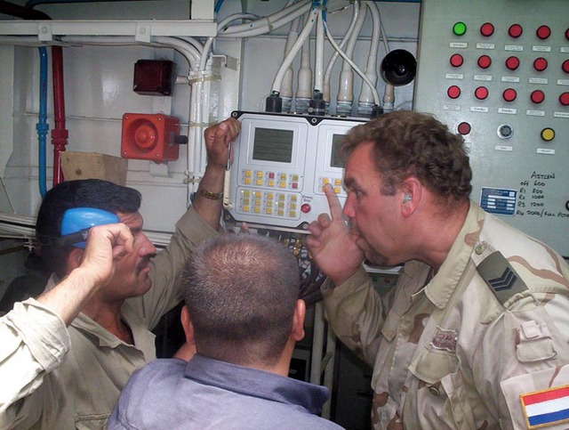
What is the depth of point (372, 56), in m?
1.856
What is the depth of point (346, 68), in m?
1.879
